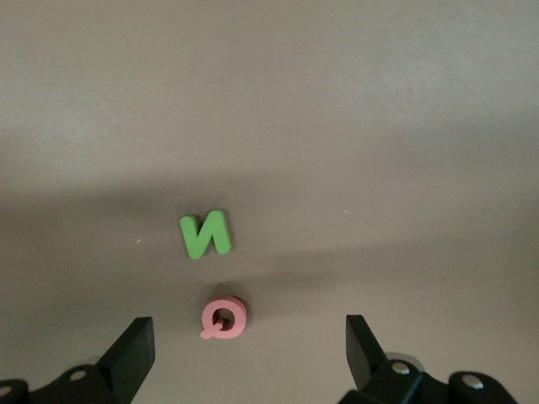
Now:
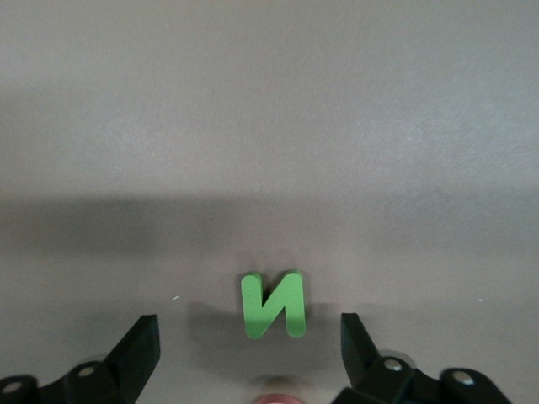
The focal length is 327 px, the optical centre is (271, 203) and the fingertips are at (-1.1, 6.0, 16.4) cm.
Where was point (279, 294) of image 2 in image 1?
[207, 226]
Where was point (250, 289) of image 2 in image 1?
[187, 226]
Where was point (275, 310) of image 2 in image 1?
[206, 238]
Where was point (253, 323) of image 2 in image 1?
[193, 249]
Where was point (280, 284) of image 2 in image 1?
[207, 219]
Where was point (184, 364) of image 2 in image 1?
[153, 284]
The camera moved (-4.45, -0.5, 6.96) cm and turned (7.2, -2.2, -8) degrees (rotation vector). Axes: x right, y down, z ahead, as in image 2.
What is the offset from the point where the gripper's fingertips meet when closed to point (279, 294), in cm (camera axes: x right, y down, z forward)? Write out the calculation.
Same point in image 1: (207, 226)
Lens distortion: small
With the camera's turn undone = (207, 226) rotated by (-7.2, 2.2, 8) degrees = (214, 259)
Disparity in x = 214 - 279 = -65 px
Pixels from centre = 214 - 271 = -57 px
Depth = (focal length · move right - pixels from centre · move ahead) / disparity = (327 · (-4.45) - (-57) · 6.96) / (-65) = (-1455.15 - (-396.72)) / (-65) = -1058.43 / (-65) = 16.3 cm
Right of the camera = (x - centre x) · depth / focal length = (279 - 271) · 16.3 / 327 = 0.4 cm
Down from the camera = (y - centre y) · depth / focal length = (294 - 203) · 16.3 / 327 = 4.5 cm
From the fingertips = (right, down, depth) - fingertips = (0.4, 4.5, 16.3) - (-1.1, 6.0, 16.4) = (1.5, -1.5, -0.1) cm
Between the fingers? maybe
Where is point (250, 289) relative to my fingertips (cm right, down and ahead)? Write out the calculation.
Same point in image 1: (187, 226)
Lens distortion: small
With the camera's turn undone = (187, 226) rotated by (-7.2, 2.2, 8) degrees = (194, 256)
Disparity in x = 194 - 250 = -56 px
Pixels from centre = 194 - 271 = -77 px
Depth = (focal length · move right - pixels from centre · move ahead) / disparity = (327 · (-4.45) - (-77) · 6.96) / (-56) = (-1455.15 - (-535.92)) / (-56) = -919.23 / (-56) = 16.4 cm
Right of the camera = (x - centre x) · depth / focal length = (250 - 271) · 16.4 / 327 = -1.1 cm
Down from the camera = (y - centre y) · depth / focal length = (289 - 203) · 16.4 / 327 = 4.3 cm
From the fingertips = (right, down, depth) - fingertips = (-1.1, 4.3, 16.4) - (-1.1, 6.0, 16.4) = (0.0, -1.7, 0.0) cm
Between the fingers? maybe
